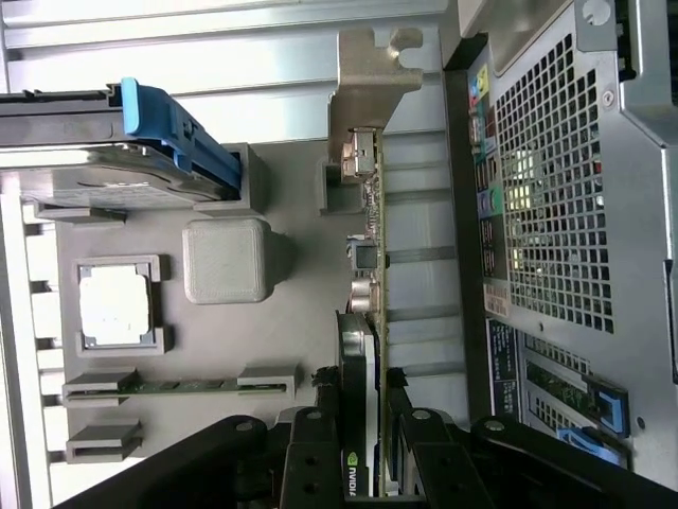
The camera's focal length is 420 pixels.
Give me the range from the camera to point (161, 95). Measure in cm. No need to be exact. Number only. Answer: 13
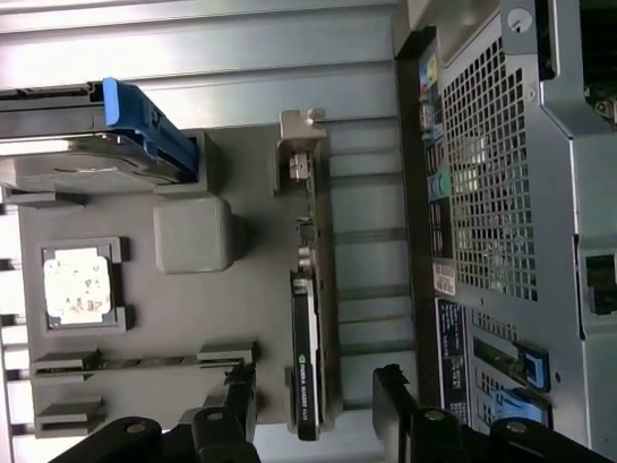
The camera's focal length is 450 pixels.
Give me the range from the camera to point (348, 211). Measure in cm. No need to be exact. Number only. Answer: 32
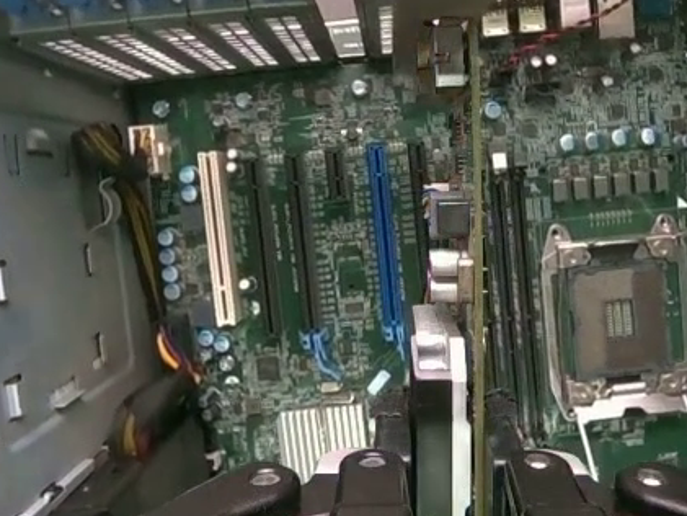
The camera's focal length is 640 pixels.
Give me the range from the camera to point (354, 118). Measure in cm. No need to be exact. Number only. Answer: 32
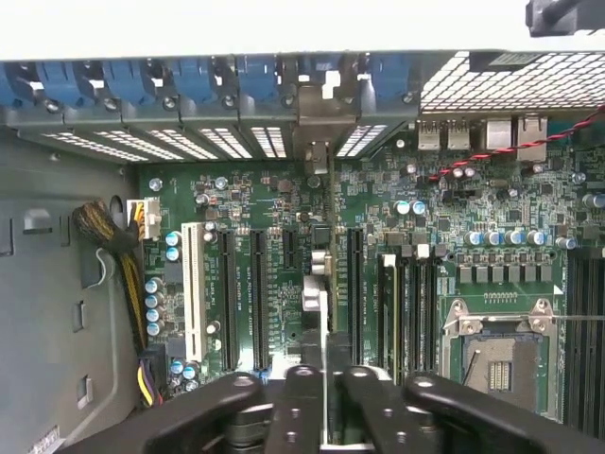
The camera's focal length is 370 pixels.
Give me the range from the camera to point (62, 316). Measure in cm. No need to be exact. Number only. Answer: 17
